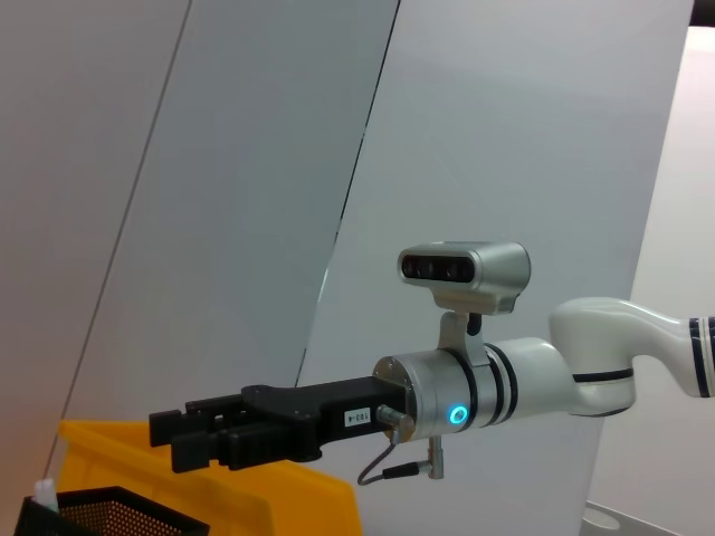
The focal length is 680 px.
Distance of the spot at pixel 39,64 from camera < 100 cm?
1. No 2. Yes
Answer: 2
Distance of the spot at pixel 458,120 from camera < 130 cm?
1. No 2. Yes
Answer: 2
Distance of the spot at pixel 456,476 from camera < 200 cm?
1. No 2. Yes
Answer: 2
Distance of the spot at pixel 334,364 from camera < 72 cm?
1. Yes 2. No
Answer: 2
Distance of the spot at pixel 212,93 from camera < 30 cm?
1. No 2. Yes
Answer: 1
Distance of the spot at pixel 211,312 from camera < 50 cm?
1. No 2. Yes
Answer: 1
